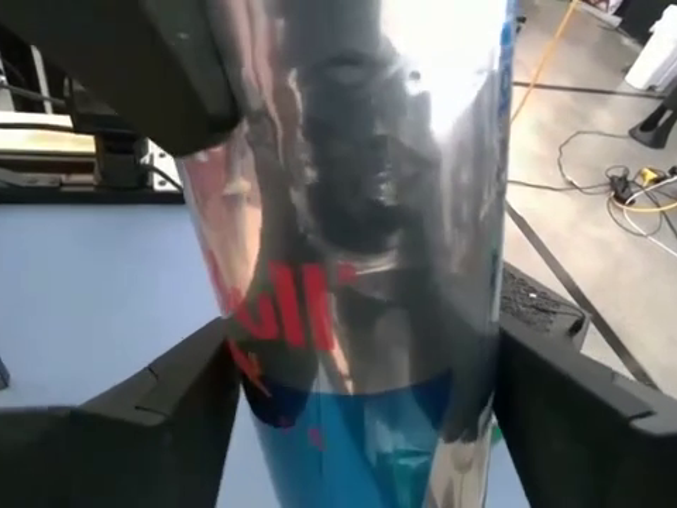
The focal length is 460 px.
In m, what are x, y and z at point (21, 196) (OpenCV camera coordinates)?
(-0.344, -0.062, 0.480)

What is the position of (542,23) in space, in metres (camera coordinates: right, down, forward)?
(2.128, -2.413, 4.826)

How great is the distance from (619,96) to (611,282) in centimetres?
256.4

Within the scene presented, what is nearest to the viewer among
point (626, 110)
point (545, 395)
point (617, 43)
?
point (545, 395)

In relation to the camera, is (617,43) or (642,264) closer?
(642,264)

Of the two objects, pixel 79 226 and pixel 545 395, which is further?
pixel 79 226

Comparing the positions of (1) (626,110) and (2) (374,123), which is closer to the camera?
(2) (374,123)

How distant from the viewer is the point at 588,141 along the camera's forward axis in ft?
10.15

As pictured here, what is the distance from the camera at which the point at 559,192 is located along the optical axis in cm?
252.8

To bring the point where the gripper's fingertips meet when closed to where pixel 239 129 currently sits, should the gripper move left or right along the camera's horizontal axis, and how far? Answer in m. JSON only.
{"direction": "left", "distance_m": 0.019}

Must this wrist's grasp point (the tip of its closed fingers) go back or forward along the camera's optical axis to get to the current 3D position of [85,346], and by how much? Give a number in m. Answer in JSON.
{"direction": "forward", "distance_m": 0.283}

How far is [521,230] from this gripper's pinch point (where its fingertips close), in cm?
227.3

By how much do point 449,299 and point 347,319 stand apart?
0.054ft

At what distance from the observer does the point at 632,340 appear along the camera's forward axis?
1.86 m

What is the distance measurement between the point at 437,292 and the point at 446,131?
24 mm

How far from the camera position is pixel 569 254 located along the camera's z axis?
2.16 m

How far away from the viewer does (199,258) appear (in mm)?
491

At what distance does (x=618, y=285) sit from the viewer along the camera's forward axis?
2.09m

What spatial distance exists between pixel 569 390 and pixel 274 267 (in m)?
0.05

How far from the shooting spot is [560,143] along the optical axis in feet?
9.76

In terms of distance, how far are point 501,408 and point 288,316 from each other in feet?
0.17

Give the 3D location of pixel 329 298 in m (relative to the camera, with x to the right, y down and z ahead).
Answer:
(-0.001, 0.006, 0.066)

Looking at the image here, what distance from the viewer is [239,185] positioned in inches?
2.38

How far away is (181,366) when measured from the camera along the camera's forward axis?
74mm

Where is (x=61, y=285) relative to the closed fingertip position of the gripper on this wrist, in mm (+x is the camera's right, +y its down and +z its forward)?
(-273, 11, 318)

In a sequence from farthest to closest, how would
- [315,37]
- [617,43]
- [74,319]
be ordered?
[617,43] > [74,319] > [315,37]

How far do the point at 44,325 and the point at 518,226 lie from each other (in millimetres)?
2153
